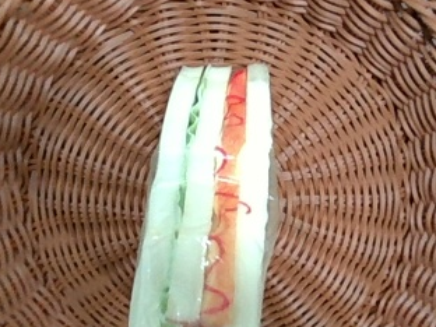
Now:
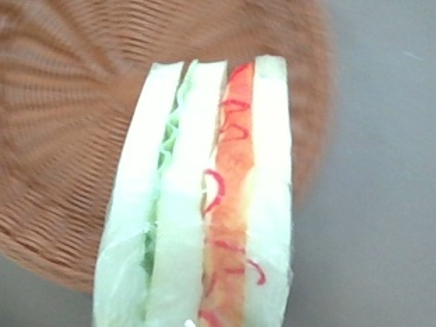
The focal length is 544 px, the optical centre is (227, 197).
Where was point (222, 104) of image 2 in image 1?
moved
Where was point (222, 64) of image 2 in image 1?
moved
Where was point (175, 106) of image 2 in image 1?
moved
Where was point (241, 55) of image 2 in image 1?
[373, 197]
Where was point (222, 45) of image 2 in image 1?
[354, 177]
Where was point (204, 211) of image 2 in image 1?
moved
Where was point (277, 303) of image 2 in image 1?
moved
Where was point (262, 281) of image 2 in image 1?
moved
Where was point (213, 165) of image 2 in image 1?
moved
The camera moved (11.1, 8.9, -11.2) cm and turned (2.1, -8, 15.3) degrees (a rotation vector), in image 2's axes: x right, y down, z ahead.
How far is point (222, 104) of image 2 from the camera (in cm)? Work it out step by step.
Match in image 1: it moved, so can't triangulate
Depth by eye ≈ 17.6 cm
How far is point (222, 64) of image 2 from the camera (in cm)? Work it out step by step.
Match in image 1: it moved, so can't triangulate
Depth by eye ≈ 19.0 cm
